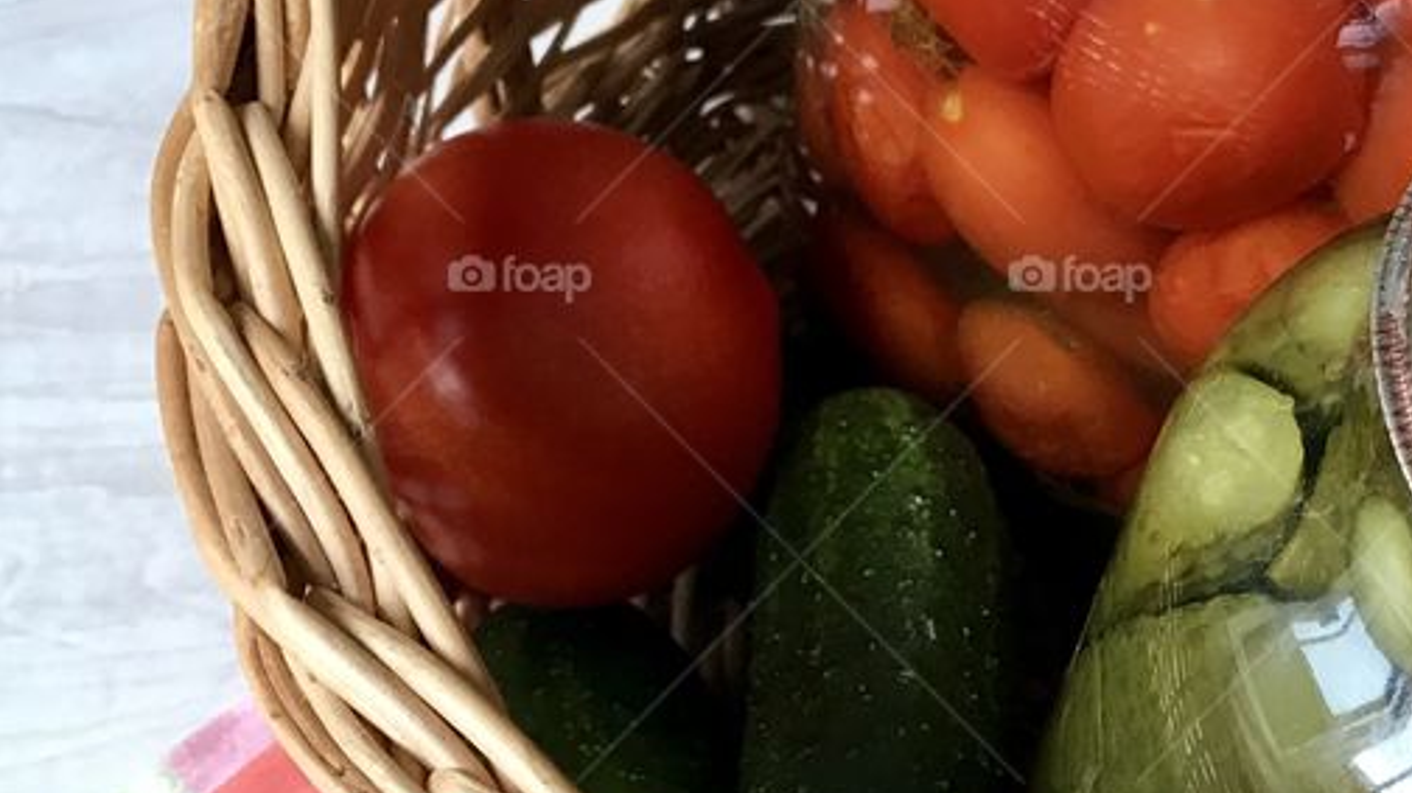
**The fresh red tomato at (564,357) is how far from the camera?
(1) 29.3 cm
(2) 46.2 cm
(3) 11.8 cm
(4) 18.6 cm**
(2)

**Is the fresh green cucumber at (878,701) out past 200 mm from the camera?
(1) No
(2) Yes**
(2)

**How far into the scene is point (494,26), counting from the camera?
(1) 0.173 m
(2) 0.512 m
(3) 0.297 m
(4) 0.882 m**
(2)

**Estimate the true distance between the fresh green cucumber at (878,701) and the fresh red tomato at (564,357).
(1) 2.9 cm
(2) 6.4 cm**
(2)

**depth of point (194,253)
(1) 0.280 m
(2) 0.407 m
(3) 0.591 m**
(2)

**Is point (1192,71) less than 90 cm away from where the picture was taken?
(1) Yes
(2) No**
(1)

